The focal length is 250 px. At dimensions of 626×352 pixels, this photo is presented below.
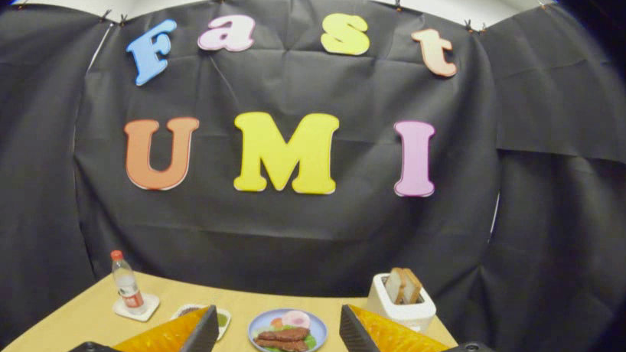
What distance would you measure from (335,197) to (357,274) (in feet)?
1.15

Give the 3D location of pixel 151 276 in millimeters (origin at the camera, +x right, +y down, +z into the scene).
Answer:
(-591, 413, 687)

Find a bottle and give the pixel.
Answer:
(127,285)

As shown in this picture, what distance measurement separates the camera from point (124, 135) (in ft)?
2.66

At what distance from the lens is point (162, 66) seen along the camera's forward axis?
2.816 ft

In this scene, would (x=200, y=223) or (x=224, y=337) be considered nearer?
(x=224, y=337)

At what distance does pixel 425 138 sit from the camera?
0.90 metres

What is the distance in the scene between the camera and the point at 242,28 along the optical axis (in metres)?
0.90

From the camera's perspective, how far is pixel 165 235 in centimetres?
79.7

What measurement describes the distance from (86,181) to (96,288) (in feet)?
1.86

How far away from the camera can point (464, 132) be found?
0.91m

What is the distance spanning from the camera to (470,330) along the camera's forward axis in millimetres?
752

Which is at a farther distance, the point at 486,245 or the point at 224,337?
the point at 486,245

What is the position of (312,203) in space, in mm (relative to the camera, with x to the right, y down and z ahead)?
(-1, 108, 859)

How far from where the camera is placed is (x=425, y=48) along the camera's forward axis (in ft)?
3.12

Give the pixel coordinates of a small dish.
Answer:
(222, 320)

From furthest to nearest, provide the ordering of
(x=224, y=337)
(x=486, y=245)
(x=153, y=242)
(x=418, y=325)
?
(x=486, y=245) > (x=153, y=242) > (x=224, y=337) > (x=418, y=325)

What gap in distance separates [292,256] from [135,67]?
4.006ft

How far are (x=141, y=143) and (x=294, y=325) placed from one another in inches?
36.88
